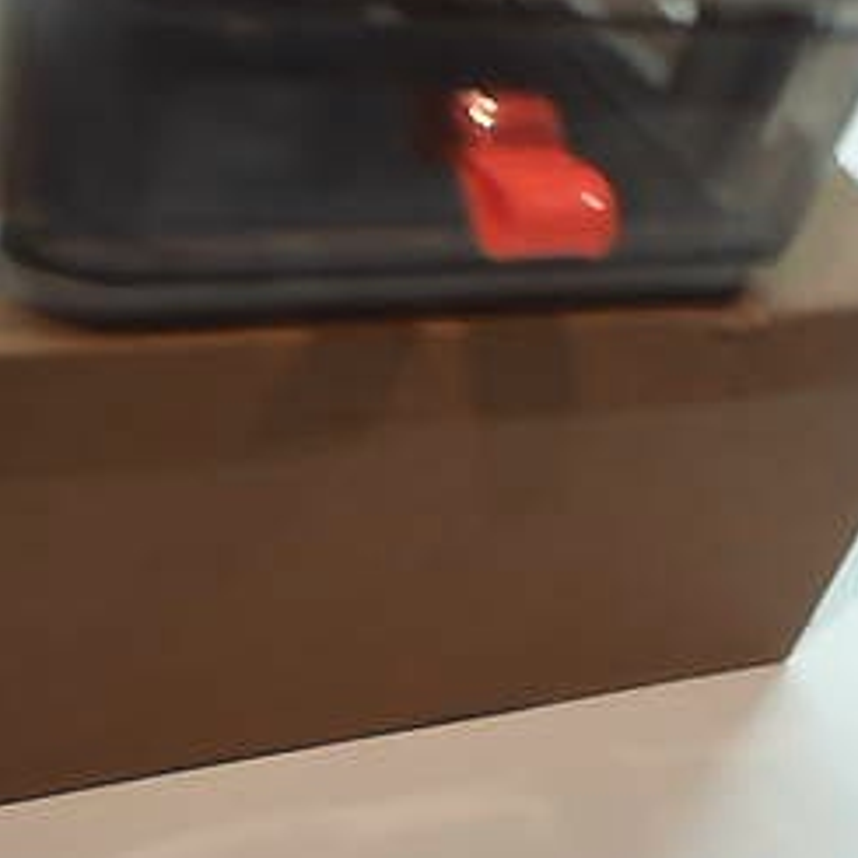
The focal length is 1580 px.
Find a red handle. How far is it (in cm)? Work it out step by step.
Pixel: (527, 194)
Edges: (457, 176), (604, 176)
Size in the image = 604 - 457 = 147 px
Physical size ~ 2.1 cm
Depth = focal length * physical size / size in the image = 1580 * 2.1 / 147 = 22.6 cm
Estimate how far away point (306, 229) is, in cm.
22.5
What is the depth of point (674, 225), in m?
0.255
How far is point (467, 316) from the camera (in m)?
0.246
